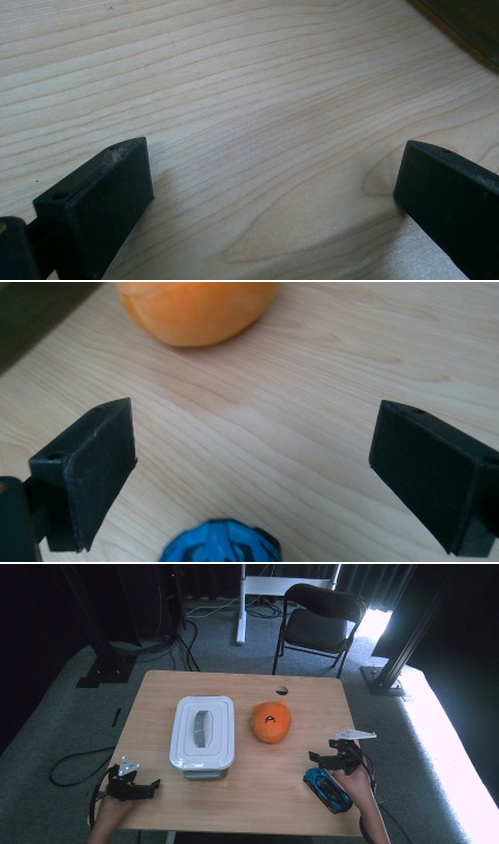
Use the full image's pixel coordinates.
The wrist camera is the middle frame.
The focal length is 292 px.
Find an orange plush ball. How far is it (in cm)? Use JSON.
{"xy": [201, 287], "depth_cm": 18.2}
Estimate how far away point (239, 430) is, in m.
0.209
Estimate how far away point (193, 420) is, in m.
0.218
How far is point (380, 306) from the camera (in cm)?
25.5
